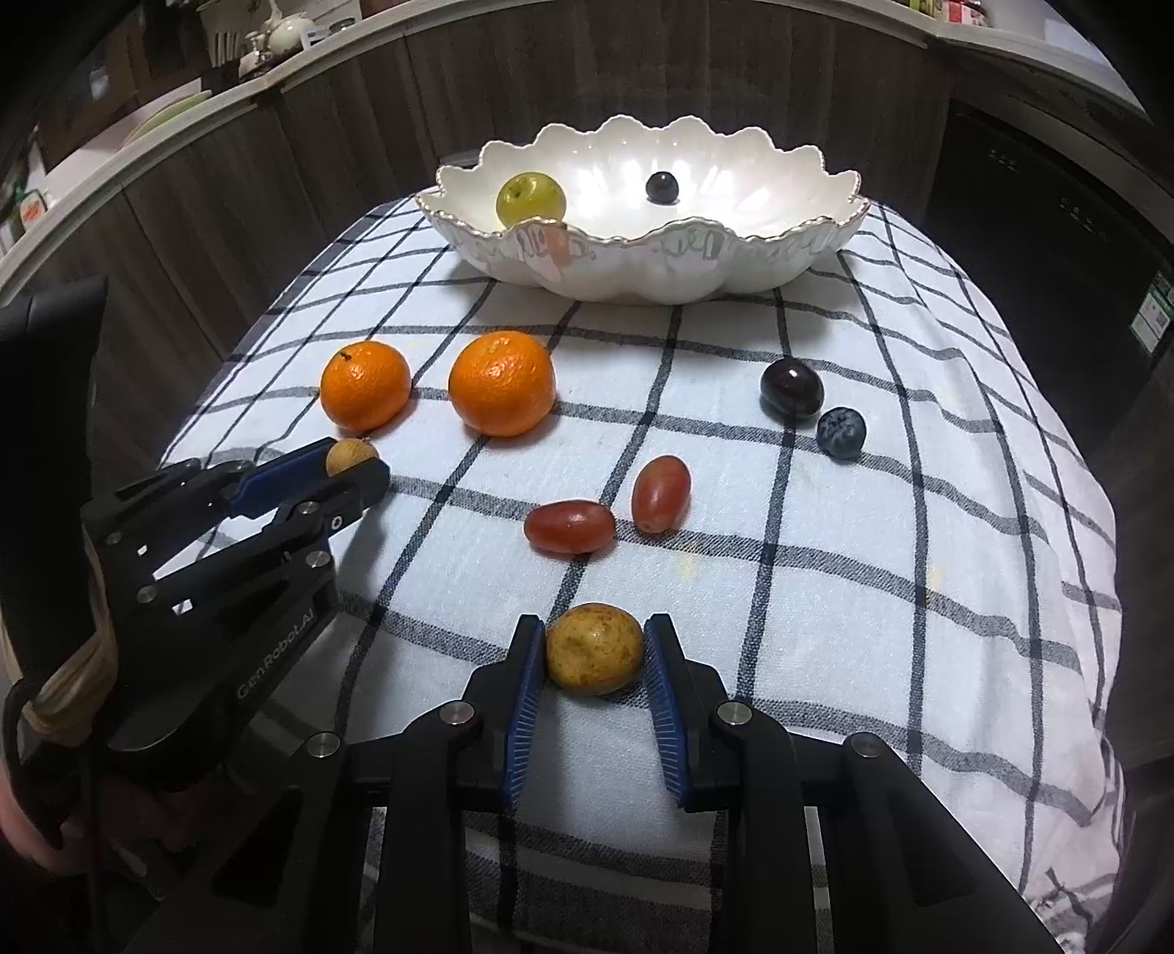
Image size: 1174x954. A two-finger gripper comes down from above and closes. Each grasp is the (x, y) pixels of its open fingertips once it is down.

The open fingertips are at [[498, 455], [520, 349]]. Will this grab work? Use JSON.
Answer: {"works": false, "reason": "blocked"}

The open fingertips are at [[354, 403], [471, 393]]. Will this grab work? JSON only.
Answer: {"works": false, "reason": "finger_hits_object"}

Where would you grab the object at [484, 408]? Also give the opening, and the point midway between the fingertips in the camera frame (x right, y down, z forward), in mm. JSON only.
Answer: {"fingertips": [[437, 429], [577, 379]], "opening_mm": 64, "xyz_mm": [-37, -44, 187]}

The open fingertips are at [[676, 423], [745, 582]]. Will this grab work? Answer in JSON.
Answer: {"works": false, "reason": "slips"}

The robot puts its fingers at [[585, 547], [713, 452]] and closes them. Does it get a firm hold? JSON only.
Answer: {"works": false, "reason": "blocked"}

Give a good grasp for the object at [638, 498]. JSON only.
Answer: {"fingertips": [[619, 450], [707, 562]]}

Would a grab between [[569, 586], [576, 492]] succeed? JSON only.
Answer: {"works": true}

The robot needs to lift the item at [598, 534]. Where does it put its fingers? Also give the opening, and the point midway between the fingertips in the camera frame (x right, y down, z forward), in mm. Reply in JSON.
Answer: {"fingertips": [[566, 586], [577, 491]], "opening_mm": 37, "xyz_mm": [-7, 10, 155]}

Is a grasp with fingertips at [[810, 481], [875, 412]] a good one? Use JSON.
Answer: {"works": true}

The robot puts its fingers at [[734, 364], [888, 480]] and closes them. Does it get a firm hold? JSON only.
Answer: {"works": false, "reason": "blocked"}

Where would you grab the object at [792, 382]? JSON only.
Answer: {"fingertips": [[781, 434], [828, 391]]}

